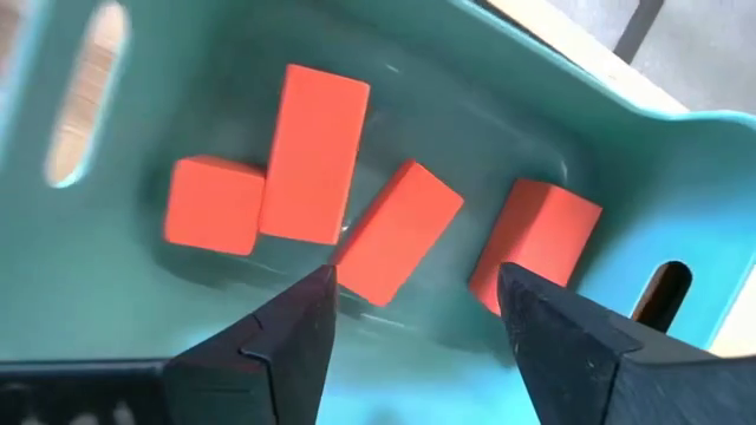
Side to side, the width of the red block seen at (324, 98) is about 0.029 m.
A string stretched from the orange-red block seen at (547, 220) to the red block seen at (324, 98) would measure 0.106 m.
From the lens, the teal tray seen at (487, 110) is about 0.179 m away.
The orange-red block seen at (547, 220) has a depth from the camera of 0.166 m.
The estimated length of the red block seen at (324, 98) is 0.060 m.
